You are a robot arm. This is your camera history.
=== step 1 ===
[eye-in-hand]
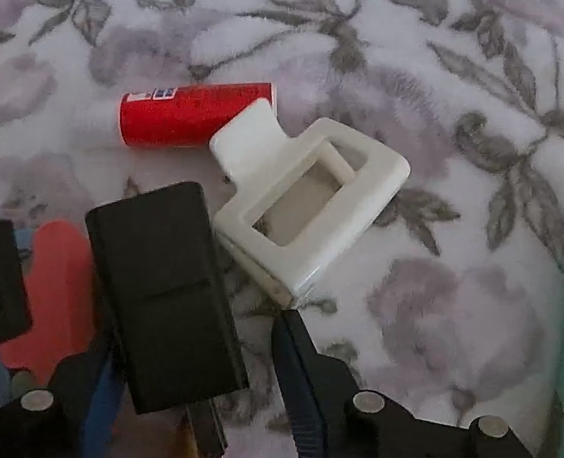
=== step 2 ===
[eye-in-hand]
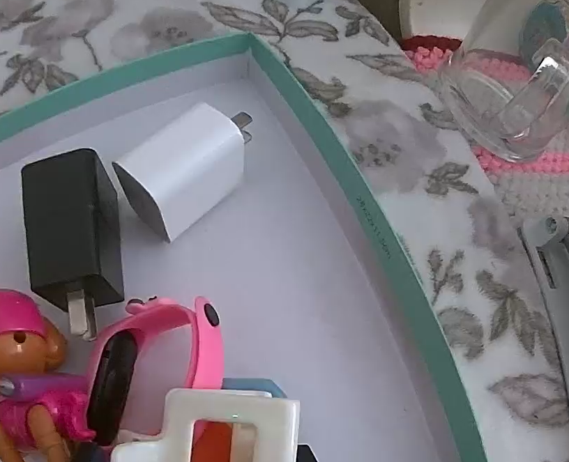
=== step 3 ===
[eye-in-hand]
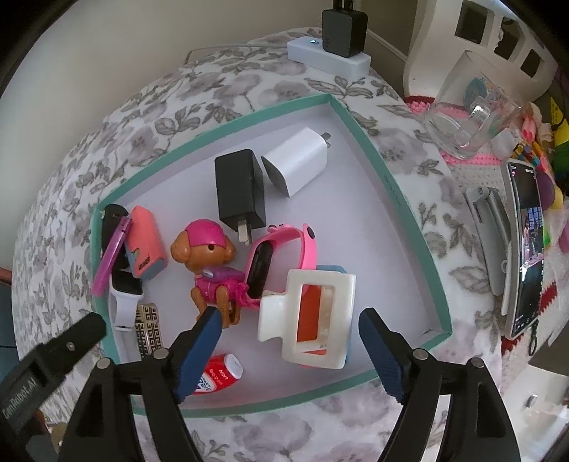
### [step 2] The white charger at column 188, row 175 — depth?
14.7 cm

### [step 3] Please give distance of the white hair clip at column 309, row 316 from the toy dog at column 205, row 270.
7.0 cm

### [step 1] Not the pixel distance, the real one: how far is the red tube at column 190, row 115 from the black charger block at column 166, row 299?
6.6 cm

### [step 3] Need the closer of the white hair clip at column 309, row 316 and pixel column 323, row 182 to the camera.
the white hair clip at column 309, row 316

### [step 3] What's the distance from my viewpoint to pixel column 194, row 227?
14.2 cm

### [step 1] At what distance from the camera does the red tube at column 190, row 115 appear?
13.3 cm

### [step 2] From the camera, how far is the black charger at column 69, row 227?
13.2 cm

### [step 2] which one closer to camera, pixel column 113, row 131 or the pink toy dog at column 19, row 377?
the pink toy dog at column 19, row 377

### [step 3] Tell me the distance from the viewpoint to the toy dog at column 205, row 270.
13.3 cm

